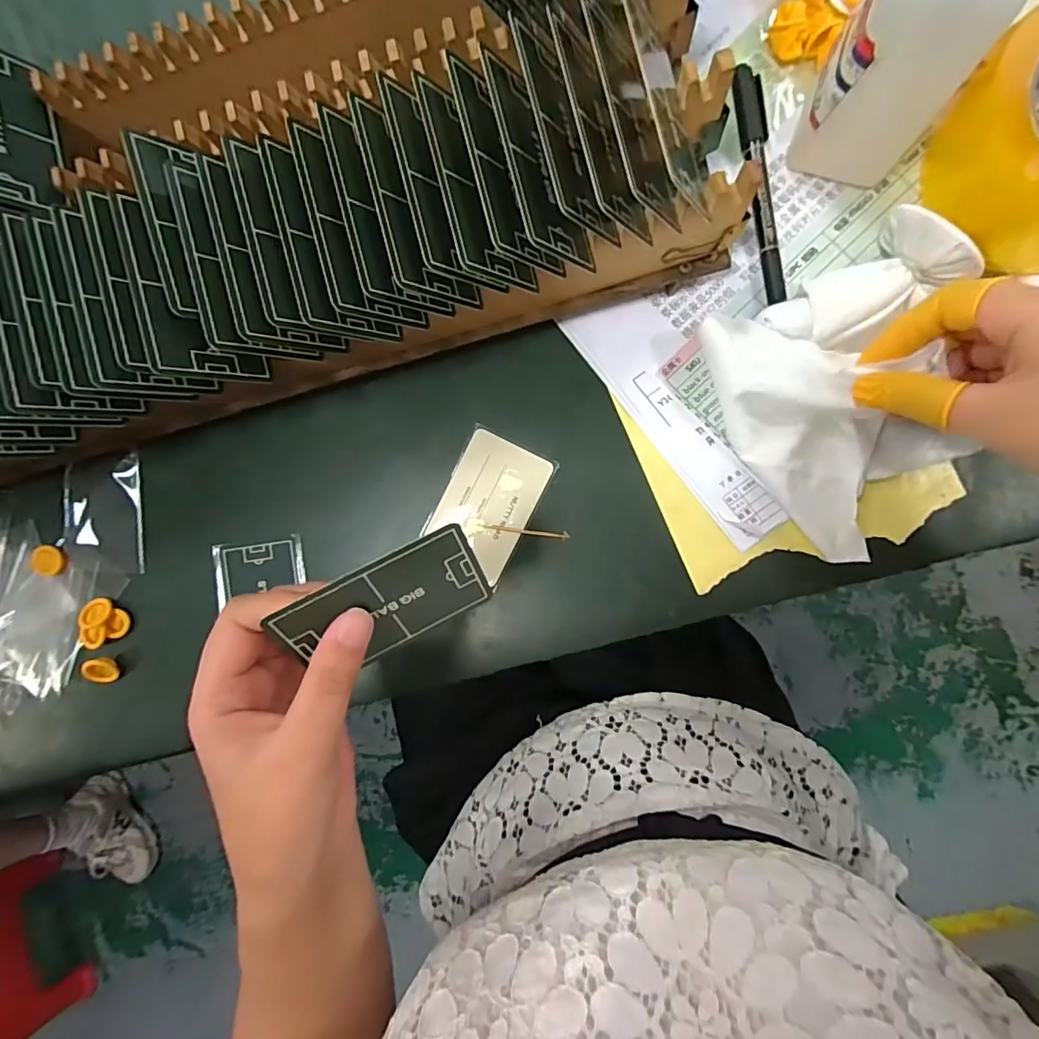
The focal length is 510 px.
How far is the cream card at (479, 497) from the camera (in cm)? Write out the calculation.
Opposite edges: (551, 462), (488, 584)
Actual span across the view ≈ 8.4 cm
Span in the image = √((551 - 488)² + (584 - 462)²) = 137 px
Distance from the camera = focal length · actual span / span in the image = 510 · 8.4 / 137 = 31.3 cm
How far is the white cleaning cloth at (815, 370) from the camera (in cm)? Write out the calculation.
Opposite edges: (722, 418), (983, 265)
Actual span across the view ≈ 15.8 cm
Span in the image = √((983 - 722)² + (418 - 265)²) = 303 px
Distance from the camera = focal length · actual span / span in the image = 510 · 15.8 / 303 = 26.6 cm
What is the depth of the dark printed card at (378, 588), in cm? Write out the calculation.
Opposite edges: (289, 651), (477, 559)
Actual span across the view ≈ 8.9 cm
Span in the image = √((477 - 289)² + (651 - 559)²) = 209 px
Distance from the camera = focal length · actual span / span in the image = 510 · 8.9 / 209 = 21.7 cm
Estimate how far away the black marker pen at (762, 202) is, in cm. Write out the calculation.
Opposite edges: (743, 64), (777, 304)
Actual span across the view ≈ 13.7 cm
Span in the image = √((777 - 743)² + (304 - 64)²) = 242 px
Distance from the camera = focal length · actual span / span in the image = 510 · 13.7 / 242 = 28.9 cm
